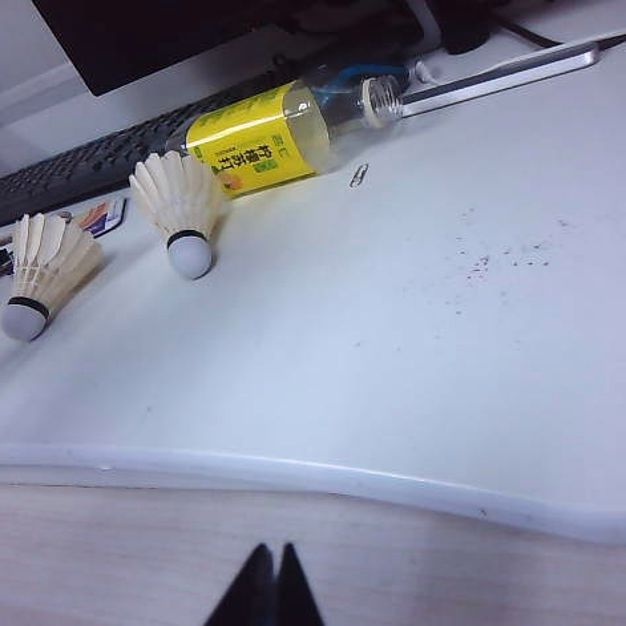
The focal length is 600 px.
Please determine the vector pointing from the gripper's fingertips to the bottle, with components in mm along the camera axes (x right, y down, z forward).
(-19, -163, 316)
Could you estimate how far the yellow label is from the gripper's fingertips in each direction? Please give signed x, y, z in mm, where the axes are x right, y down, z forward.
(-55, -160, 326)
